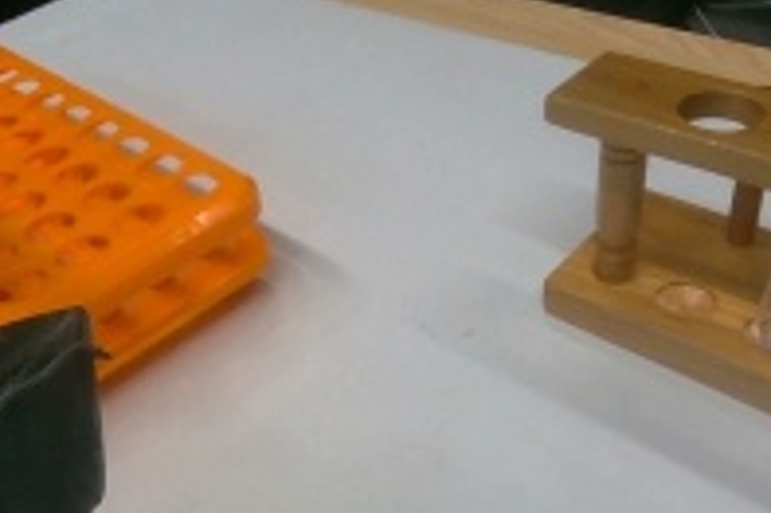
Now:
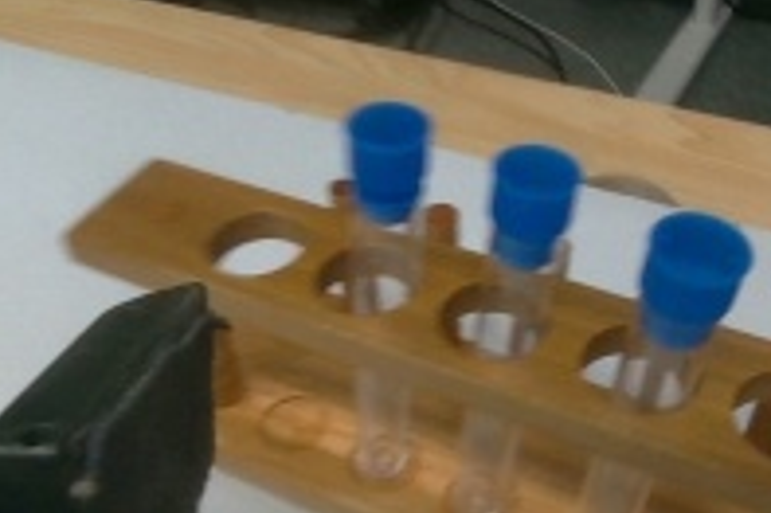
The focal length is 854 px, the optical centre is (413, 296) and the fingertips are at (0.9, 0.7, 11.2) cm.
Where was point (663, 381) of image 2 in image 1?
out of view
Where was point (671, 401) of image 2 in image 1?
out of view
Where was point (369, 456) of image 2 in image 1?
[762, 332]
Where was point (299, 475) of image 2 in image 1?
[694, 339]
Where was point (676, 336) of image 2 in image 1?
out of view
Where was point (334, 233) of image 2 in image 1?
out of view
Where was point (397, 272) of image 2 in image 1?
out of view
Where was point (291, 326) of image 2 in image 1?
out of view
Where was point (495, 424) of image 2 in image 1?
out of view
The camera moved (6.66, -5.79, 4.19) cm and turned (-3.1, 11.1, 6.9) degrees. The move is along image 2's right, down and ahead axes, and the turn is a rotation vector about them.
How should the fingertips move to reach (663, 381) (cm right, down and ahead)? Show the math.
Same point in image 1: out of view, so can't triangulate
Depth ≈ 15.1 cm
Right of the camera = (x - centre x) · depth / focal length = (663 - 413) · 15.1 / 854 = 4.4 cm
Down from the camera = (y - centre y) · depth / focal length = (381 - 296) · 15.1 / 854 = 1.5 cm
Offset = (right, down, depth) - fingertips = (4.4, 1.5, 15.1) - (0.9, 0.7, 11.2) = (3.5, 0.8, 3.9) cm
Between the fingers? no
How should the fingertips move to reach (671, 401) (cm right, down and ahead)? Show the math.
Same point in image 1: out of view, so can't triangulate
Depth ≈ 15.5 cm
Right of the camera = (x - centre x) · depth / focal length = (671 - 413) · 15.5 / 854 = 4.7 cm
Down from the camera = (y - centre y) · depth / focal length = (401 - 296) · 15.5 / 854 = 1.9 cm
Offset = (right, down, depth) - fingertips = (4.7, 1.9, 15.5) - (0.9, 0.7, 11.2) = (3.8, 1.2, 4.3) cm
Between the fingers? no
